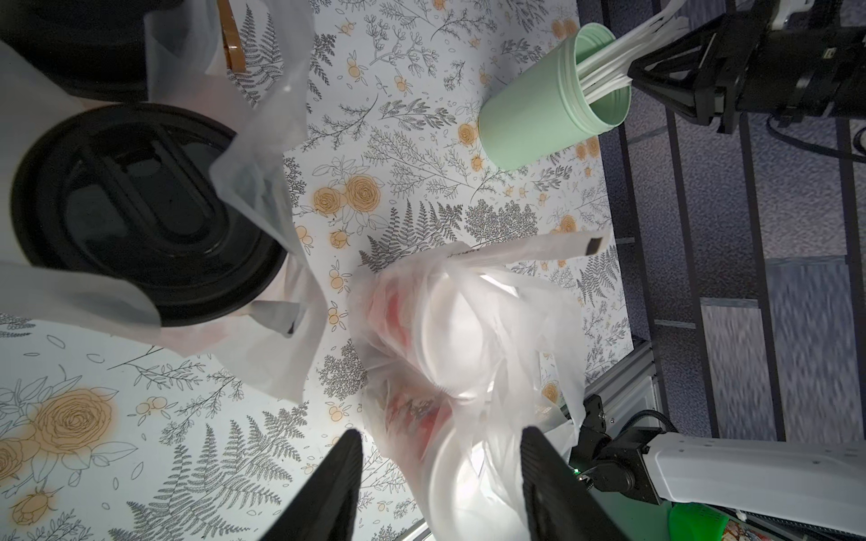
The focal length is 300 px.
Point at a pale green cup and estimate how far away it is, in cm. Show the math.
Location: (539, 117)
Opposite edges: (530, 67), (583, 139)
Size in pixels = sqrt((583 - 530)^2 + (139 - 67)^2) = 89 px
True size ≈ 9.6 cm
Distance = focal length * true size / size in pixels = 300 * 9.6 / 89 = 32.4 cm
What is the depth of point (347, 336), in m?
0.333
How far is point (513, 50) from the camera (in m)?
0.474
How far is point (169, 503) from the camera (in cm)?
25.4
